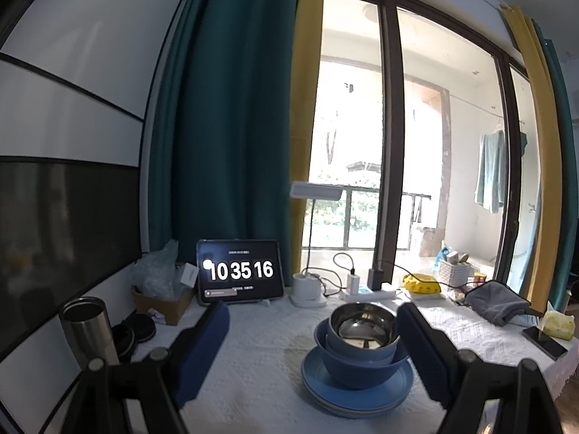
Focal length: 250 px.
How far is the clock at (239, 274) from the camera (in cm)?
71.8
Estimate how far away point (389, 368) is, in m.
0.298
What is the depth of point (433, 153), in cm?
227.1
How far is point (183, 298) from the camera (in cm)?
52.2
